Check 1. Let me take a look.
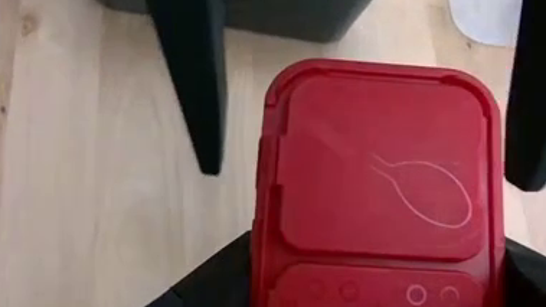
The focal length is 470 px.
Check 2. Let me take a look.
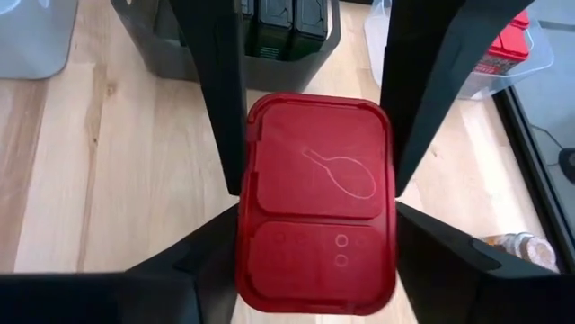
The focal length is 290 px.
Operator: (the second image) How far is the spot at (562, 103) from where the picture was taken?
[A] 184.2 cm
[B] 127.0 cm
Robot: [A]
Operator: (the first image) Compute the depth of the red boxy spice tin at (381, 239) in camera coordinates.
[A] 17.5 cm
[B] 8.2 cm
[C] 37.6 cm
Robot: [B]
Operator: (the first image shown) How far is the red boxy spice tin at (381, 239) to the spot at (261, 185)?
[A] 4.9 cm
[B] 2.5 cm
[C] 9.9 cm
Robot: [B]
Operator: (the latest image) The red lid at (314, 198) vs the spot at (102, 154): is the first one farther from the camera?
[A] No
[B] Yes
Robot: [A]
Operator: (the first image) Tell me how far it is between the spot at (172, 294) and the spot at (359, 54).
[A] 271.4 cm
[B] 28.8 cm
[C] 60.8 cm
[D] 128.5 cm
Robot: [B]
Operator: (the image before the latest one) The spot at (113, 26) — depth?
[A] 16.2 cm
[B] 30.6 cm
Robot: [B]
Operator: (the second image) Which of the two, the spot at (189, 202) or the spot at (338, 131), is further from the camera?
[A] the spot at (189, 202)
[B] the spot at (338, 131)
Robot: [A]
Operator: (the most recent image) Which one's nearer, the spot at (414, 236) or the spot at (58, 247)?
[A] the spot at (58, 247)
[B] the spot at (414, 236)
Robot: [B]
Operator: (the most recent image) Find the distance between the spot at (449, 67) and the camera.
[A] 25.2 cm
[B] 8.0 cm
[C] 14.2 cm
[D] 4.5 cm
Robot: [B]
